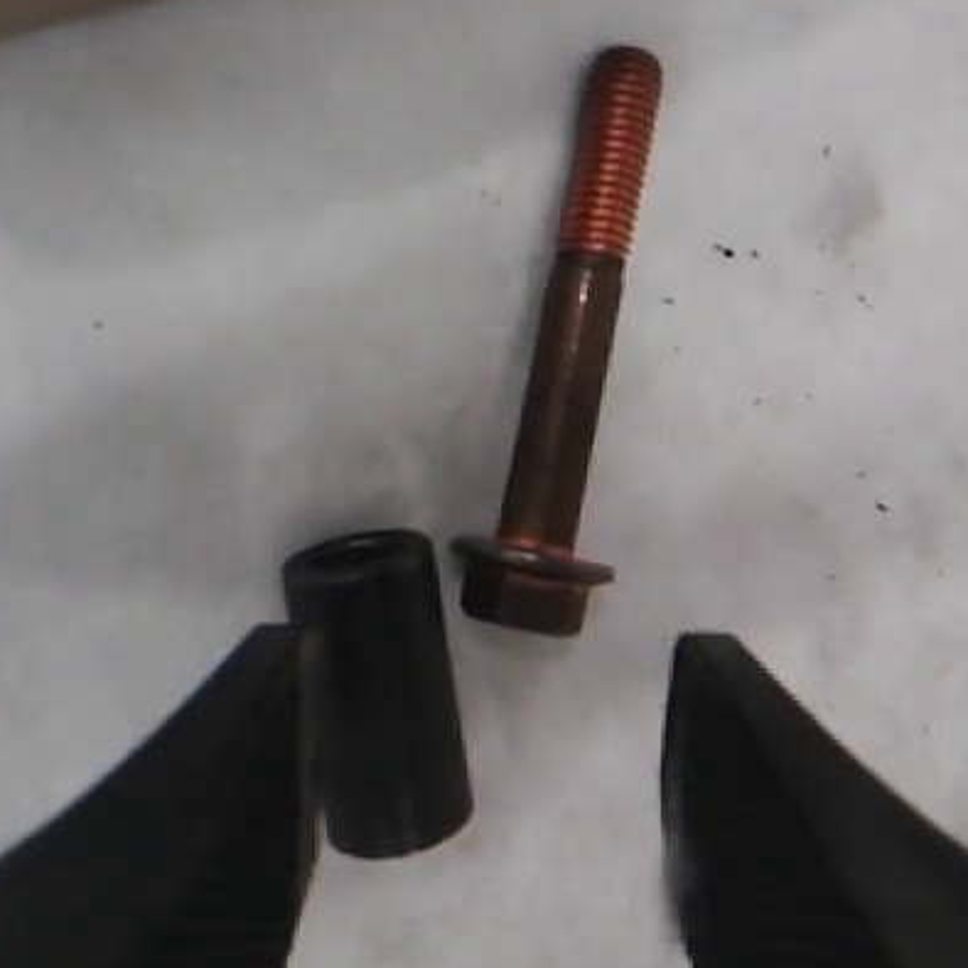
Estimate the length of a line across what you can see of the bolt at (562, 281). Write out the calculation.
Actual size ≈ 6.9 cm
Opposite edges: (525, 631), (584, 79)
Size in pixels = √((584 − 525)² + (631 − 79)²) = 555 px
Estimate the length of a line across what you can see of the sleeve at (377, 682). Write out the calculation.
Actual size ≈ 3.6 cm
Opposite edges: (353, 533), (406, 853)
Size in pixels = √((406 − 353)² + (853 − 533)²) = 324 px
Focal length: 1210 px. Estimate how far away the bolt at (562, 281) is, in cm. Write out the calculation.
Depth = focal length × actual size ÷ size in pixels = 1210 × 6.9 ÷ 555 = 15.0 cm
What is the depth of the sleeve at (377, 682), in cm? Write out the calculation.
Depth = focal length × actual size ÷ size in pixels = 1210 × 3.6 ÷ 324 = 13.4 cm
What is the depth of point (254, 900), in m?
0.09
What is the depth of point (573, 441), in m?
0.15
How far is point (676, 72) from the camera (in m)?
0.16
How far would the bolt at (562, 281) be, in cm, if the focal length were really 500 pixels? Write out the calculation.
Depth = focal length × actual size ÷ size in pixels = 500 × 6.9 ÷ 555 = 6.2 cm
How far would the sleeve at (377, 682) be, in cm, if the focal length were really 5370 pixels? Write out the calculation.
Depth = focal length × actual size ÷ size in pixels = 5370 × 3.6 ÷ 324 = 59.7 cm
